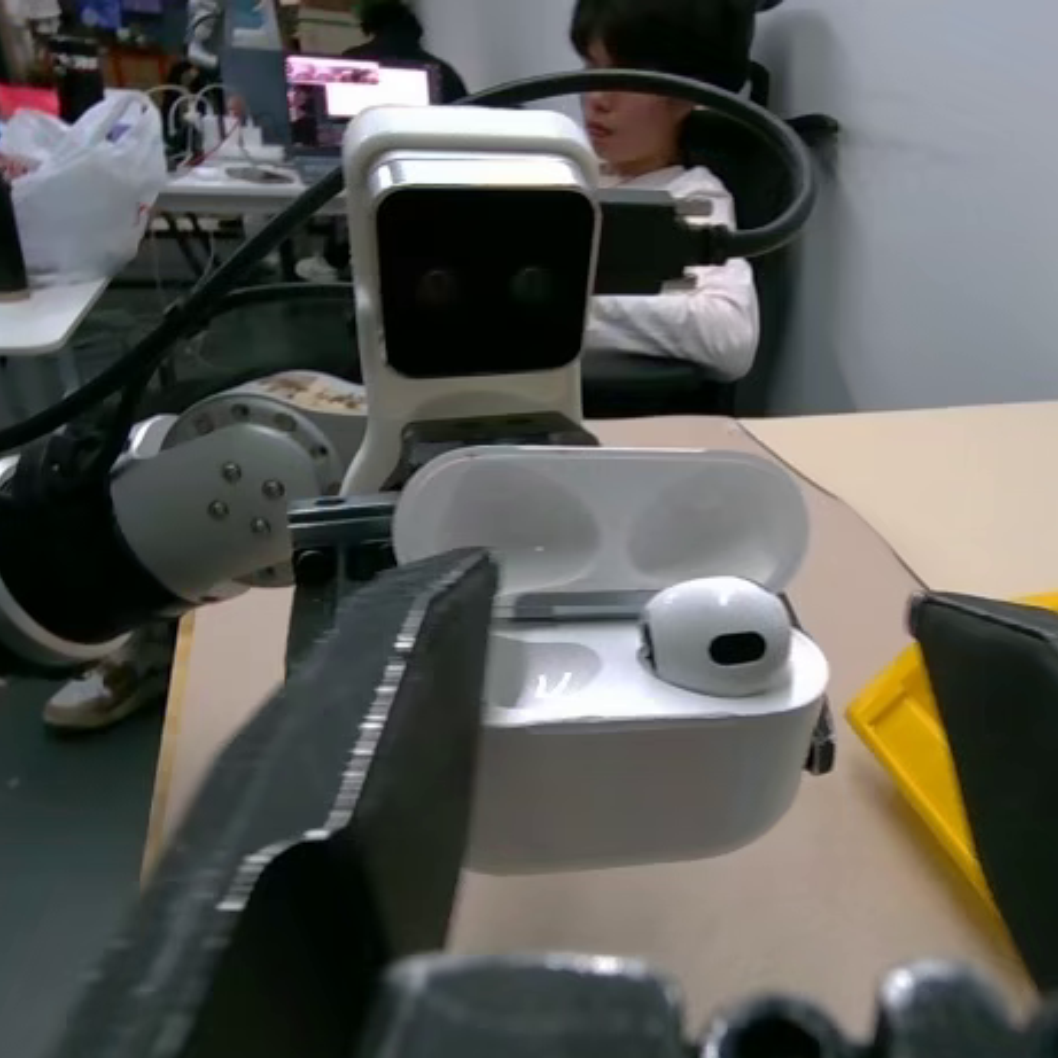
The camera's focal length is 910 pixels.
Question: the spot where the case at column 611, row 767 is: what camera-relative move (left/right, up/down, forward/back) gets the earbud at column 717, row 632 there? [cm]
Answer: left by 1.3 centimeters; down by 1.6 centimeters; back by 0.0 centimeters

Question: Would you say the earbud is narrower than 3.8 centimeters? (yes/no)
Answer: yes

